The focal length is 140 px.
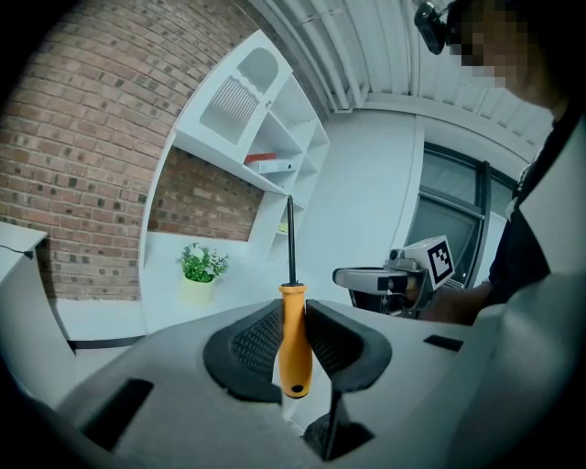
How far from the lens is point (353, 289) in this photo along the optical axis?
17.7 cm

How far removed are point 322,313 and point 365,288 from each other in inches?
4.66

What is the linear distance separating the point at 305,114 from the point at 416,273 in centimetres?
116.1

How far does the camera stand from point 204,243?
0.748 meters

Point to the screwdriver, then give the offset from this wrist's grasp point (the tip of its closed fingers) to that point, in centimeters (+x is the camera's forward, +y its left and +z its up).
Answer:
[294, 341], offset (-1.0, 0.6, -4.1)

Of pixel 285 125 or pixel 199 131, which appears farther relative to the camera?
pixel 285 125

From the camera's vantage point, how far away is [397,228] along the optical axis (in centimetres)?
100.7

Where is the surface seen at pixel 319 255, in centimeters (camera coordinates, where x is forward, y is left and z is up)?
(131.0, -25.7, -23.2)

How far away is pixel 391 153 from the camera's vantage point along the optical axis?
1080 millimetres

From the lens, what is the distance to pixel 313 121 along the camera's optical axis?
0.874 meters

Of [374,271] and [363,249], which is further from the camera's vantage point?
[363,249]

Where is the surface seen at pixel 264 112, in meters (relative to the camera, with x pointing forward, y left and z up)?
(0.517, 0.131, 0.552)

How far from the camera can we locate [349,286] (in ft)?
0.588

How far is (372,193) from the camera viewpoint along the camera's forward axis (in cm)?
114.4

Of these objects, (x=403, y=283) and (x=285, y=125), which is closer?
(x=403, y=283)

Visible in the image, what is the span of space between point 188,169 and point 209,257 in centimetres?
54.5

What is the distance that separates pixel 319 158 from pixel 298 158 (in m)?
0.351

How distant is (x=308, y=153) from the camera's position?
116.9cm
